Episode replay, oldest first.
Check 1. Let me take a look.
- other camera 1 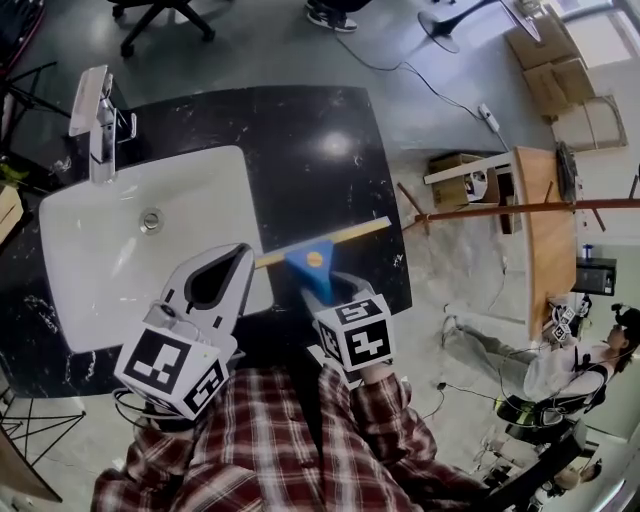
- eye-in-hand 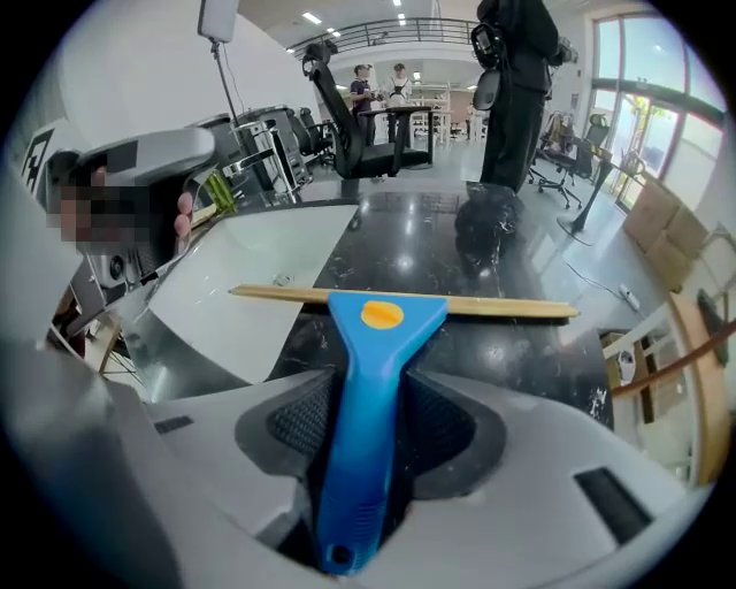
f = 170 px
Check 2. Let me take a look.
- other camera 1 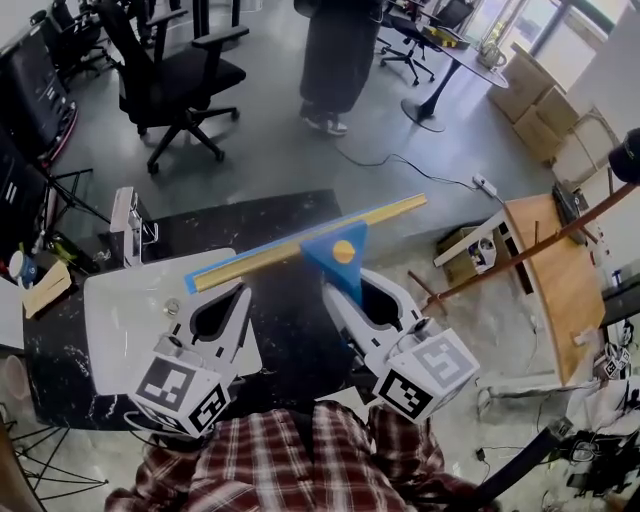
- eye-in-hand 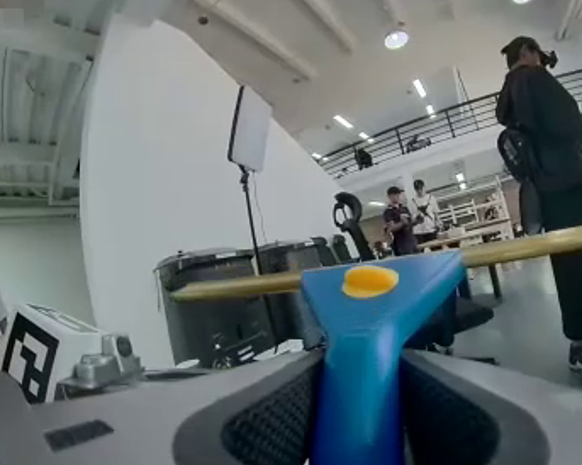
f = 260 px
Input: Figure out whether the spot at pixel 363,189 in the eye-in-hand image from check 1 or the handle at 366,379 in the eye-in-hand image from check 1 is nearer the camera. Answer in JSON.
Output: {"estimate": "handle at 366,379 in the eye-in-hand image from check 1"}
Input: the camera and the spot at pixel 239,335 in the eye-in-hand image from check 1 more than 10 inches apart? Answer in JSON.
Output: {"estimate": false}
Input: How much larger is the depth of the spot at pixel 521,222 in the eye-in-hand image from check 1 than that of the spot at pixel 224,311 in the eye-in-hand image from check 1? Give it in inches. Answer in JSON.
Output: {"estimate_in": 1.2}
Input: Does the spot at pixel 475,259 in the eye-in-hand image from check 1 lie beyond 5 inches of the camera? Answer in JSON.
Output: {"estimate": true}
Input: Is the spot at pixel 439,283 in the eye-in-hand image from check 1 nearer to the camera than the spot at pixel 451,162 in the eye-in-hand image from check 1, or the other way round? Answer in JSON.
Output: {"estimate": "spot at pixel 439,283 in the eye-in-hand image from check 1"}
